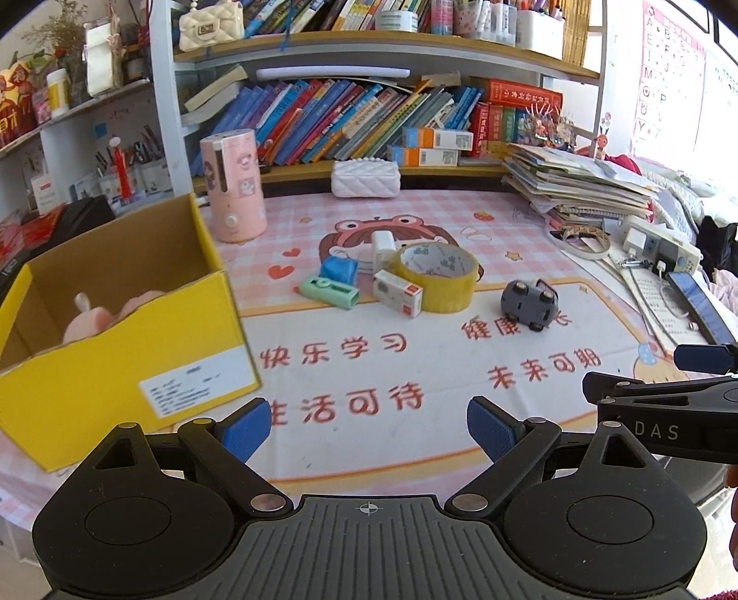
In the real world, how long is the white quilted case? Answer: 12.4 cm.
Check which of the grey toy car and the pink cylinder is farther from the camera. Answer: The pink cylinder.
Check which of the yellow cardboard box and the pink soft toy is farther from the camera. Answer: The pink soft toy.
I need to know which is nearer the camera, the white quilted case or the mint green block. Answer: The mint green block.
